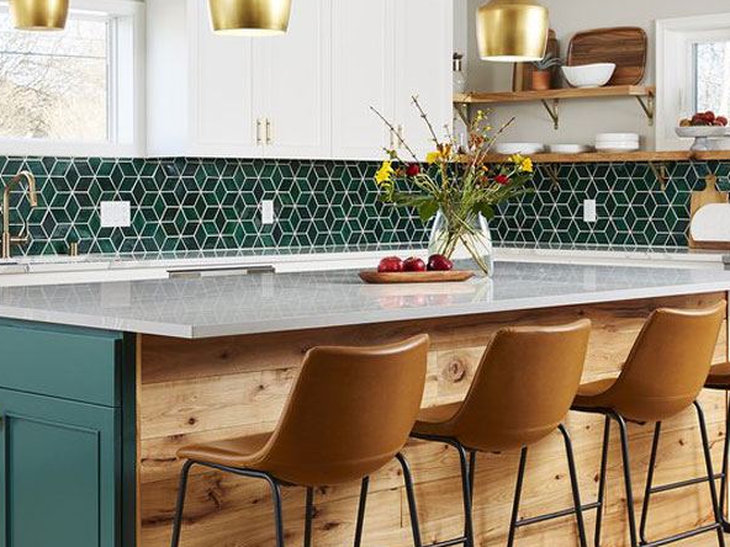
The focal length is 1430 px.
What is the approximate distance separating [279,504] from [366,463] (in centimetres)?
22

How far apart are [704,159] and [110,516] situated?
442cm

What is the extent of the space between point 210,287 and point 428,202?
0.76 meters

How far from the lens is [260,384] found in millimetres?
3445

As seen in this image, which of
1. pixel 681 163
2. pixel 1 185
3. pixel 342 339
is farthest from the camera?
pixel 681 163

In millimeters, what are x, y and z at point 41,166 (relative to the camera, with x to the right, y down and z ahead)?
(-1367, -450, 6029)

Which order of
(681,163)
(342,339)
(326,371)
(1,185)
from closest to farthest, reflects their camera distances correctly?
(326,371) → (342,339) → (1,185) → (681,163)

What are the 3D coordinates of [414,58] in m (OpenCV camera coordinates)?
(0.25, -1.06, 7.04)

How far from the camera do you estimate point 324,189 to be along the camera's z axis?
7183mm

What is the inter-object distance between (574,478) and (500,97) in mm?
3954

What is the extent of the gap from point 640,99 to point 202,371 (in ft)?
14.1

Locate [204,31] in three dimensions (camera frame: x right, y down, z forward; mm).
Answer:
(-693, -1044, 6157)

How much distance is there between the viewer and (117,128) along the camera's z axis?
6367 mm

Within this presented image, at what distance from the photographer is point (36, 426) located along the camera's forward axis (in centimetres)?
330

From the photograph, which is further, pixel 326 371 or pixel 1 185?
pixel 1 185

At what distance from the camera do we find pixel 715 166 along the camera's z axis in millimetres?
6852

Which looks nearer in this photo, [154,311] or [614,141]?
[154,311]

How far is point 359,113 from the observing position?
22.4ft

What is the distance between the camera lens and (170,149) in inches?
245

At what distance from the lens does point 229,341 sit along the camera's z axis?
3.35m

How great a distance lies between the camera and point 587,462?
4.34 metres

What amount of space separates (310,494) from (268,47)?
350cm

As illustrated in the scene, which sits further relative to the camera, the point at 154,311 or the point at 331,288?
the point at 331,288
